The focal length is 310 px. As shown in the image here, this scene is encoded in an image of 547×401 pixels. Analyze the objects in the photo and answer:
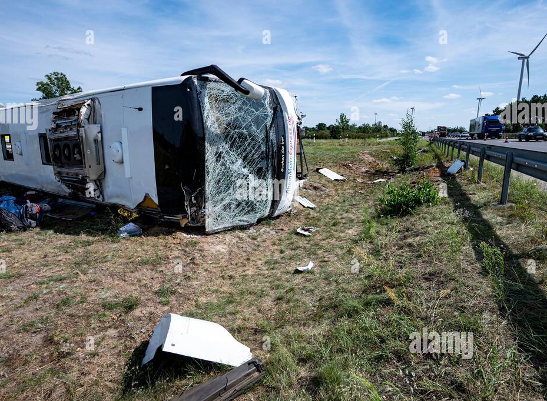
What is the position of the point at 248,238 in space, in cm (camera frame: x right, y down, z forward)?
(-52, 78, 619)

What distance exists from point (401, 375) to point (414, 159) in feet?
46.2

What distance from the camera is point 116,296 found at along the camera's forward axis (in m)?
3.82

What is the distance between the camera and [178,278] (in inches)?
174

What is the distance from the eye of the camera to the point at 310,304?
3.55 m

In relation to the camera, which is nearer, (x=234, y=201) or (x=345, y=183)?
(x=234, y=201)

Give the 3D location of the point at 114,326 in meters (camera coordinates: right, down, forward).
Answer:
(-1.75, 1.39, 3.28)

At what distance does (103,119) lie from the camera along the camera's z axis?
20.9 ft

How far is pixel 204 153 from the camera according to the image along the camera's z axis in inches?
215

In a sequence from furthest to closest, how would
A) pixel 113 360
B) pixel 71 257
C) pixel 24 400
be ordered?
1. pixel 71 257
2. pixel 113 360
3. pixel 24 400

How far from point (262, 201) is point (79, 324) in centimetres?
422

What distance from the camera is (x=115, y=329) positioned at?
10.6 ft

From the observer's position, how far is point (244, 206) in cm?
644

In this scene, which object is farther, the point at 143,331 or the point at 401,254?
the point at 401,254

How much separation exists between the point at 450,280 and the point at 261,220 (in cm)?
459

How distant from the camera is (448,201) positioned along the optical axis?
239 inches

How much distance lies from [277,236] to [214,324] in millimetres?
3666

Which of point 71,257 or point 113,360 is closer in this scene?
point 113,360

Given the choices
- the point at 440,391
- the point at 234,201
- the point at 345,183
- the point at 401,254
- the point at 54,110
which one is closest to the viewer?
the point at 440,391

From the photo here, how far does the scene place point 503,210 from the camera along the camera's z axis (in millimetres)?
4650

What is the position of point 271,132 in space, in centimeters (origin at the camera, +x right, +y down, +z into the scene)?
(-6, -143, 665)

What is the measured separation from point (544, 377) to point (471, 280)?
3.81 ft

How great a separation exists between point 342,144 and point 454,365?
3116 cm
